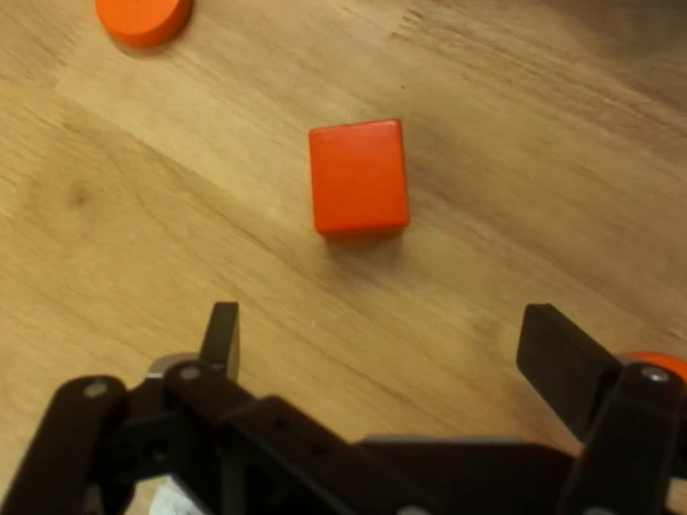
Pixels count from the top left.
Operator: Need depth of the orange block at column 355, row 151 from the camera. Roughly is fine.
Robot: It's about 16cm away.
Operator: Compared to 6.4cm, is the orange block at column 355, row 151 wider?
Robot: no
